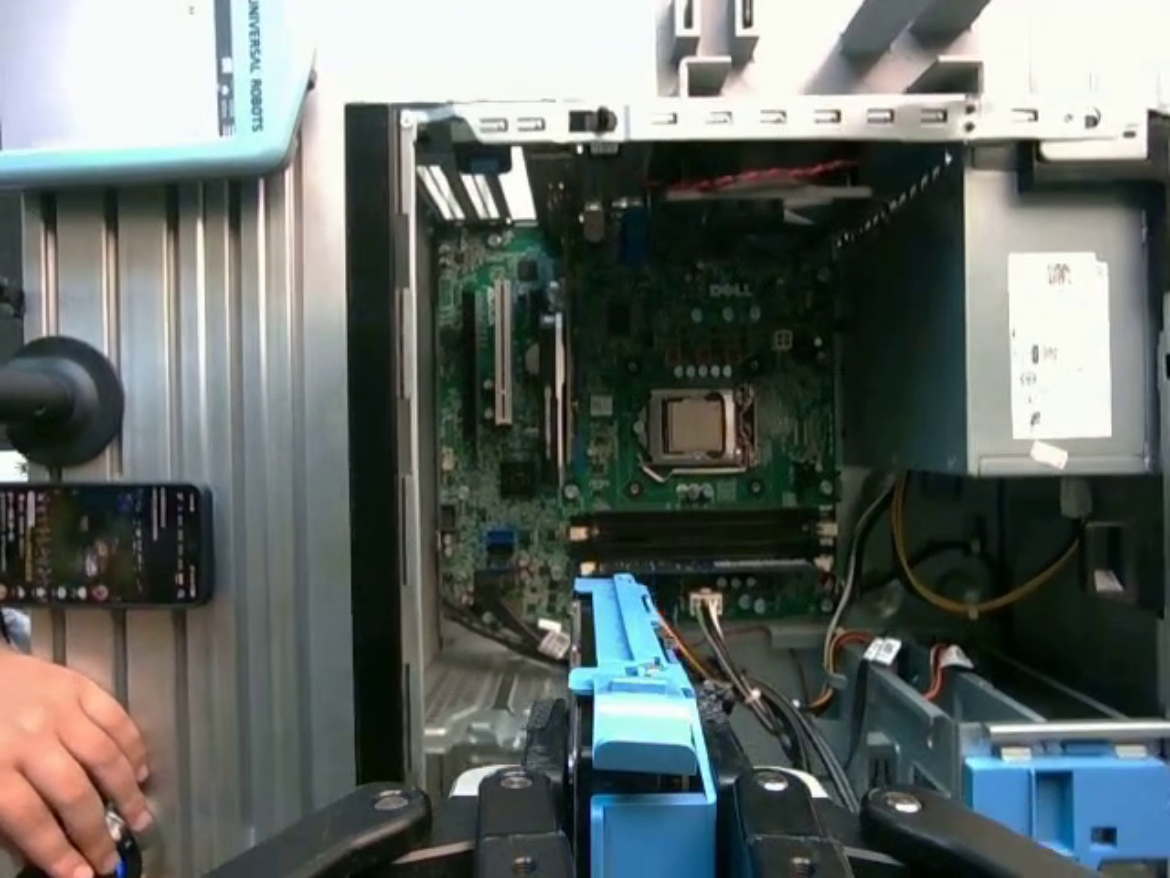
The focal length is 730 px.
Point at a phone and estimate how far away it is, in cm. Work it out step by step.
Location: (112, 544)
Endpoints: (106, 483), (106, 606)
Size in pixels = 606 - 483 = 123 px
True size: about 7.7 cm
Distance = focal length * true size / size in pixels = 730 * 7.7 / 123 = 45.7 cm
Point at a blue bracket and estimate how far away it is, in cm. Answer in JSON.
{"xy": [648, 727], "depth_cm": 12.6}
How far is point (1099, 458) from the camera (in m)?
0.304
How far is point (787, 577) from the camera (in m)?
0.446
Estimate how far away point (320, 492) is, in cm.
46.1
